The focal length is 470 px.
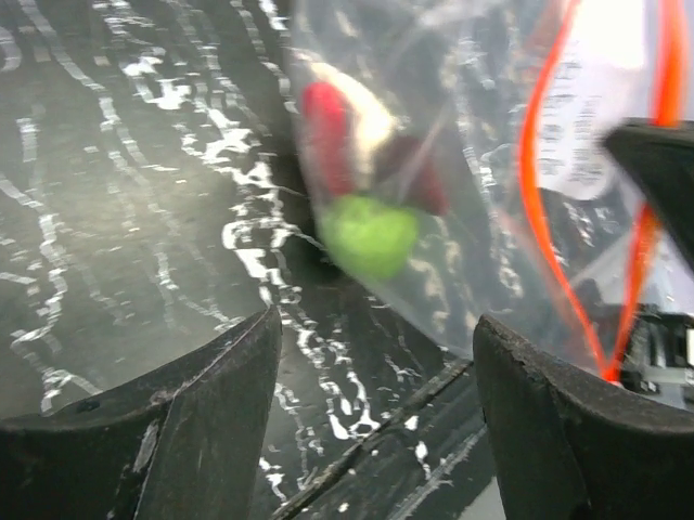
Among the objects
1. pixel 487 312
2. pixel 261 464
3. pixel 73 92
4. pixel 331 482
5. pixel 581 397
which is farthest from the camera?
pixel 487 312

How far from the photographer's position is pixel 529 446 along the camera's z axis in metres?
0.09

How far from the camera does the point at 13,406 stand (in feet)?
0.95

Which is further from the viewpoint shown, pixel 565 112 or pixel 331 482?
pixel 331 482

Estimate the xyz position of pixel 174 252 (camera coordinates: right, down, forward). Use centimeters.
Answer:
(-12.2, -0.5, 34.3)

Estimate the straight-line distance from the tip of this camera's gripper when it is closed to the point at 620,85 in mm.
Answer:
159

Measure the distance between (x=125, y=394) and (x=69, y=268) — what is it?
26.4 cm

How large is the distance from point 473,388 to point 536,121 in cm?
31.8

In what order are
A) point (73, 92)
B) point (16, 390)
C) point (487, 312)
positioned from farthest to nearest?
point (487, 312) → point (73, 92) → point (16, 390)

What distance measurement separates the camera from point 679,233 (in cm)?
19.9

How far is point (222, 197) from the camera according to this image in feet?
1.19

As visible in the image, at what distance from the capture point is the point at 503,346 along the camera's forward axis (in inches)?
4.29

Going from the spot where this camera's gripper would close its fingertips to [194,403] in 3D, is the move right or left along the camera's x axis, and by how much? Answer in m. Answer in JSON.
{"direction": "left", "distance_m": 0.036}

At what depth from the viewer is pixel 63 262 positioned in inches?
12.20

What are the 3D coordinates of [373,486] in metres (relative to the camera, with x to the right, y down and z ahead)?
(0.024, 0.199, 0.406)

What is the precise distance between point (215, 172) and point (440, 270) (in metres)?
0.23

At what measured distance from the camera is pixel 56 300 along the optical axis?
30.7 cm

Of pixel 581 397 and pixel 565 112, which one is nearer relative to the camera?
pixel 581 397

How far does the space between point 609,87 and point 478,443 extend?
37.2 cm

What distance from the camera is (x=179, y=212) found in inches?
13.66

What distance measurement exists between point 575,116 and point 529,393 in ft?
0.58

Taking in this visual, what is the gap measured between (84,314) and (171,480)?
274mm

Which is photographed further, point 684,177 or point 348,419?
point 348,419

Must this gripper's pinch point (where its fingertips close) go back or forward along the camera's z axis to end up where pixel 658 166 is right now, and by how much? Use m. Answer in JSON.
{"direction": "forward", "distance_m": 0.046}

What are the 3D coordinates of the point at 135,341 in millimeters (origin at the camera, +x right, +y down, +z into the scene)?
(-142, 55, 326)

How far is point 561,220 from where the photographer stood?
0.55m

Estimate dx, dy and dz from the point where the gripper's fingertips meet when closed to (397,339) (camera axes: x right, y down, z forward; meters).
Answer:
(0.038, 0.053, 0.281)
